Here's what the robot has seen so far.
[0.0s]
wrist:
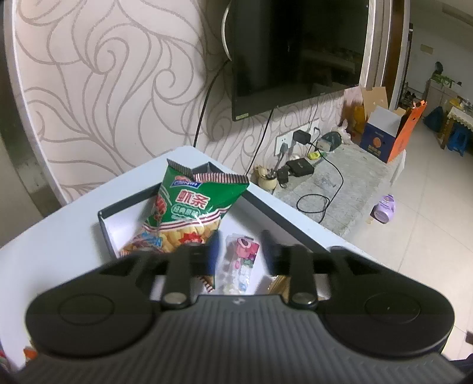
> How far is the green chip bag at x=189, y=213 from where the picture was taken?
About 19.7 centimetres
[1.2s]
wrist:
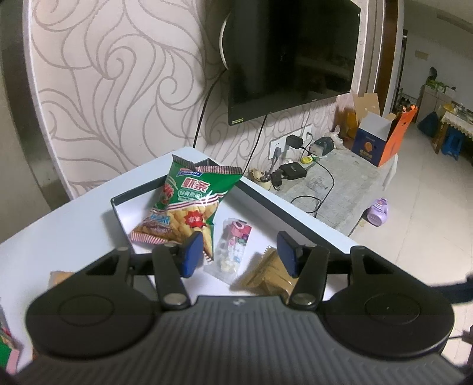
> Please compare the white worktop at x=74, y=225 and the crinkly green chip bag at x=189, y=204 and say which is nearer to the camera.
The crinkly green chip bag
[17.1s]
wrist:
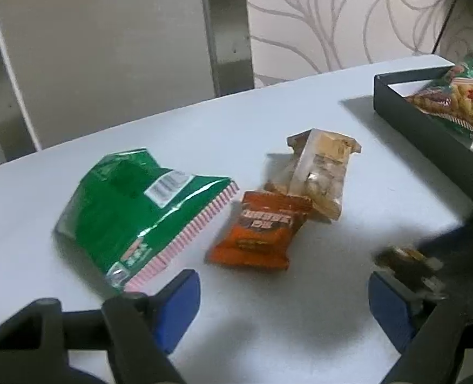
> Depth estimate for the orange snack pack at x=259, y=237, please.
About 26.6 centimetres
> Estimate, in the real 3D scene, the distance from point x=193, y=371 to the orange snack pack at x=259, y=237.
About 9.9 centimetres
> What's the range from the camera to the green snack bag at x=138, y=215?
About 25.0 centimetres
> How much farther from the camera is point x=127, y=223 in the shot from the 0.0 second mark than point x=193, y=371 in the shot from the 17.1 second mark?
3.3 centimetres
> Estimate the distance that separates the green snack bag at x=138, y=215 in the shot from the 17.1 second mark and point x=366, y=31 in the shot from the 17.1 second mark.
About 55.2 centimetres
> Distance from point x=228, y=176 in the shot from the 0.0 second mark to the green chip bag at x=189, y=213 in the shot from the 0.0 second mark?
About 6.9 centimetres
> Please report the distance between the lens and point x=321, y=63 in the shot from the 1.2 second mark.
About 74.5 centimetres
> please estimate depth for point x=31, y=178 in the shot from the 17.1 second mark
About 39.9 centimetres
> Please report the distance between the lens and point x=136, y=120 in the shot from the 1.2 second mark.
About 46.6 centimetres
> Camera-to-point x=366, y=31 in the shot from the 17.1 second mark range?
About 62.4 centimetres
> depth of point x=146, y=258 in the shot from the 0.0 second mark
About 8.2 centimetres
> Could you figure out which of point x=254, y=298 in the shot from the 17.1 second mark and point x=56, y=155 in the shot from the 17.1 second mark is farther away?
Point x=56, y=155 in the shot from the 17.1 second mark
